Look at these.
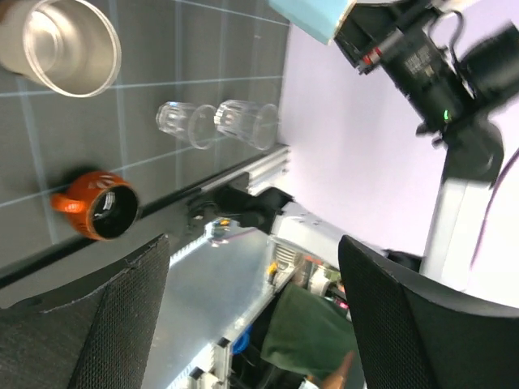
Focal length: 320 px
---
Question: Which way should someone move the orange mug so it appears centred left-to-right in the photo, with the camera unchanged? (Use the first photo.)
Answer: Right

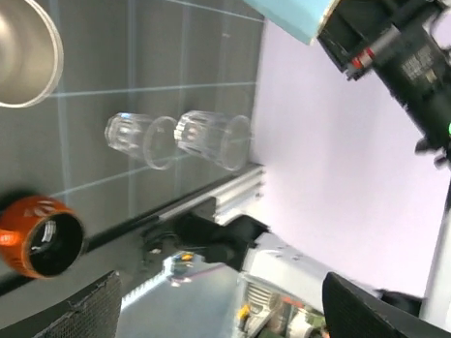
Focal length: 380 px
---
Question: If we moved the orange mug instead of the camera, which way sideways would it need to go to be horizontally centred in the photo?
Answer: Right

